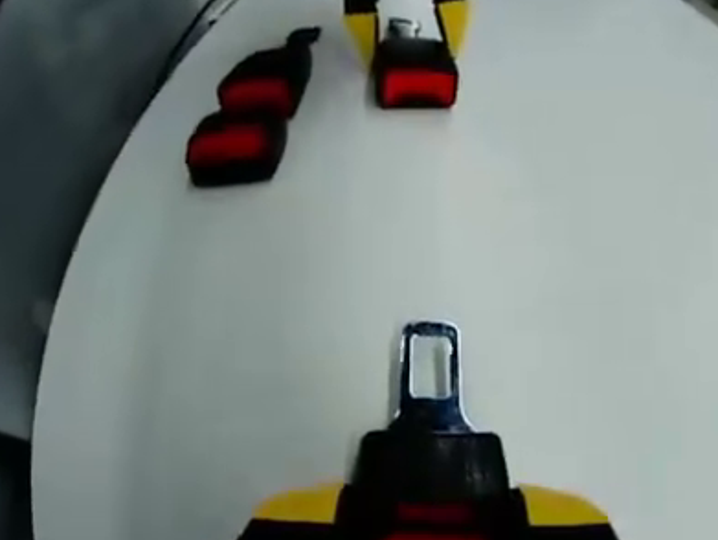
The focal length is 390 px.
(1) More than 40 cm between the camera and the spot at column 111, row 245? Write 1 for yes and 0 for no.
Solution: 0
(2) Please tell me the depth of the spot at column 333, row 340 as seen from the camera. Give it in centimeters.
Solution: 15.8 cm
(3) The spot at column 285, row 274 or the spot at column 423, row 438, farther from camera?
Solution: the spot at column 285, row 274
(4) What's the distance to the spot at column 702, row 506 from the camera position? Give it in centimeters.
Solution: 10.0 cm
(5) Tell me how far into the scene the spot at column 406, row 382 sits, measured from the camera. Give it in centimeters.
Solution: 13.9 cm
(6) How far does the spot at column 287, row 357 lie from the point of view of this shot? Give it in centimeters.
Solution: 15.6 cm
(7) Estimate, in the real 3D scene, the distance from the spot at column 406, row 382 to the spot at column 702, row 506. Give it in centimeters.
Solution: 15.7 cm
